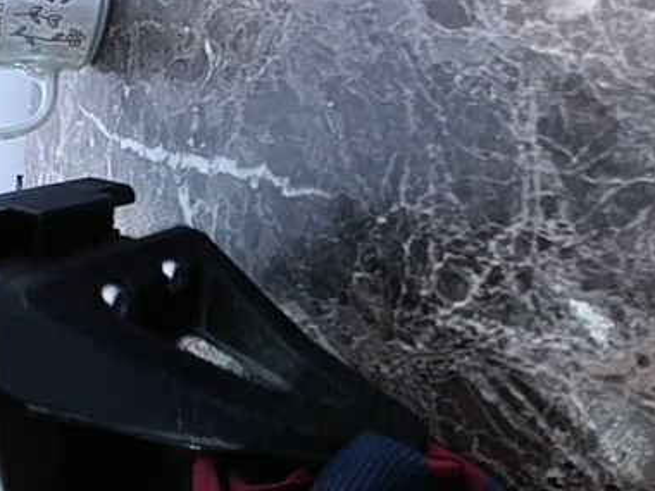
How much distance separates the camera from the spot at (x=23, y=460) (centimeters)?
I'd estimate 10.5 centimeters.
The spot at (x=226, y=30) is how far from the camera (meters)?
0.182 meters, roughly.
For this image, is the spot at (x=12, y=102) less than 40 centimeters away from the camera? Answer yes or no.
No.
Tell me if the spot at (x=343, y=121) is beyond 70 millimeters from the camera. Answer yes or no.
Yes.
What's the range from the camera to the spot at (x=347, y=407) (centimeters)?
About 10.3 centimeters.
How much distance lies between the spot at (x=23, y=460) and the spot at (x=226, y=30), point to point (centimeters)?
Roughly 14.0 centimeters in a straight line.
